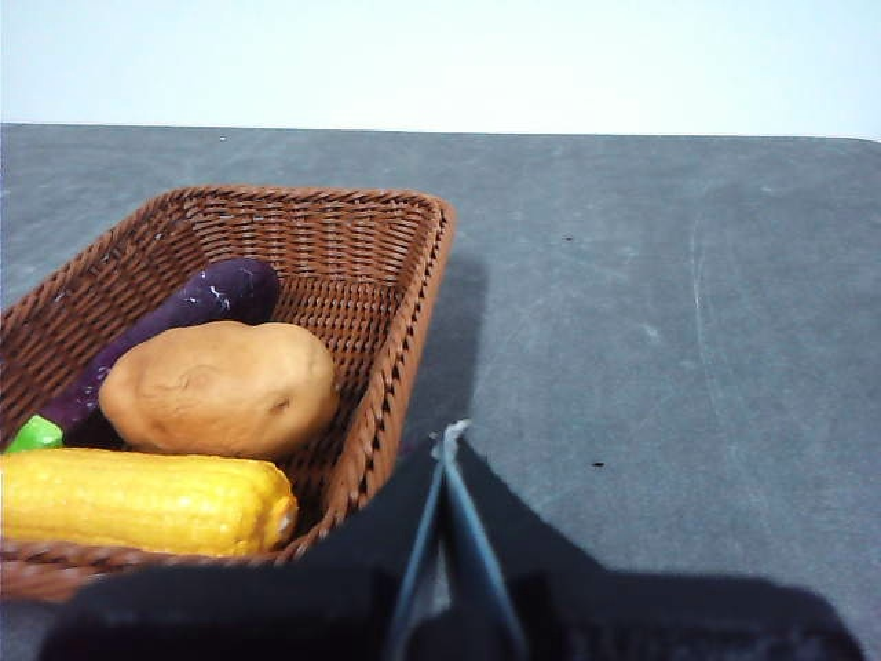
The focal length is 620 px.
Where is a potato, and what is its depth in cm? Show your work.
Location: (227, 389)
Edge pixels: (102, 385), (338, 393)
Size in the image = sqrt((338 - 102)**2 + (393 - 385)**2) = 236 px
True size ~ 9.1 cm
Depth = focal length * true size / size in the image = 620 * 9.1 / 236 = 23.9 cm
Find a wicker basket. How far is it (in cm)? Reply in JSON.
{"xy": [355, 255], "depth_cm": 40.4}
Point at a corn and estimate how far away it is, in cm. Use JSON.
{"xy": [207, 506], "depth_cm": 20.4}
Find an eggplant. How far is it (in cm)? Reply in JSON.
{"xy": [237, 288], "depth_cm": 32.8}
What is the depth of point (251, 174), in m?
0.61
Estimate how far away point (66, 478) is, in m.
0.21
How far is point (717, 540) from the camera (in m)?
0.26
